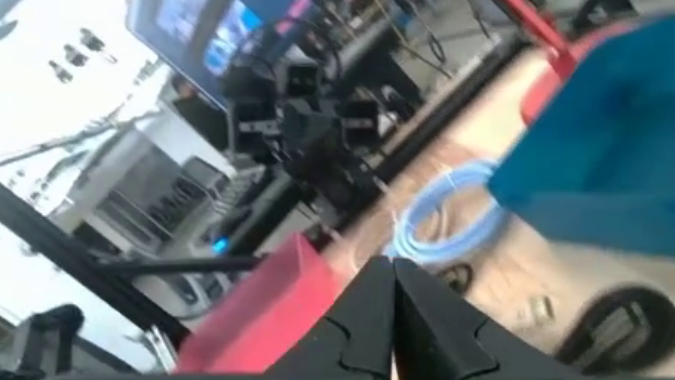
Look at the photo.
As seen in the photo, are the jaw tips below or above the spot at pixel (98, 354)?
above
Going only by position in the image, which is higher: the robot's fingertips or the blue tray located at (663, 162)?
the blue tray located at (663, 162)
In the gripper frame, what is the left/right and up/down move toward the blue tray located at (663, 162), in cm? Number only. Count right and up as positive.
(+22.6, -4.8)
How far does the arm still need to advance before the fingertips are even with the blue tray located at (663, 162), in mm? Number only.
249
